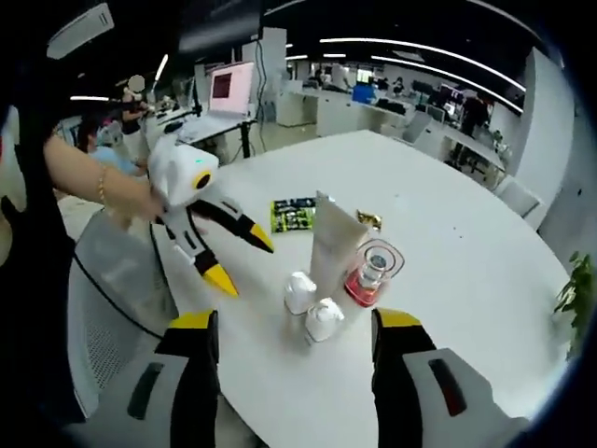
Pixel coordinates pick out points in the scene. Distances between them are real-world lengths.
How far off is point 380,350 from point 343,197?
458mm

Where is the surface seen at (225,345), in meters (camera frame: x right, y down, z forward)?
(-0.101, 0.173, 0.236)

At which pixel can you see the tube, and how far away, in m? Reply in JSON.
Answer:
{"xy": [334, 245], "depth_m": 0.178}

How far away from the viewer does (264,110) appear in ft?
12.514

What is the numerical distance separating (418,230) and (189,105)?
1.561 m

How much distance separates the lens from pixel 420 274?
320 millimetres

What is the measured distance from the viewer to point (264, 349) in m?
0.236

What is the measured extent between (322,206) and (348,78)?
16.118 ft

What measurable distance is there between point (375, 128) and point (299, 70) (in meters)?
3.447

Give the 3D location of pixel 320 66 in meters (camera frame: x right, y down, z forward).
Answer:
(0.687, -4.307, 4.049)

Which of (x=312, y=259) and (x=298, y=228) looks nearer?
(x=312, y=259)

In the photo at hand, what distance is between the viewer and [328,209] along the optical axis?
171 mm

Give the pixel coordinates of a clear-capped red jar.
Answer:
(371, 273)

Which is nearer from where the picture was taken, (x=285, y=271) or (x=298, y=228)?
(x=285, y=271)

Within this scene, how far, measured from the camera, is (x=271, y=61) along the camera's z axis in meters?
3.212

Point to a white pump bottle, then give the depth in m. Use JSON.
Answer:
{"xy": [324, 319], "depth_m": 0.159}

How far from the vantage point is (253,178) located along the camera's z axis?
0.580 meters

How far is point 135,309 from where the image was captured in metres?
0.226

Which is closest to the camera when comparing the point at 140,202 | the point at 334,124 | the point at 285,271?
the point at 140,202

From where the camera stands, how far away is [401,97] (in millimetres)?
3705
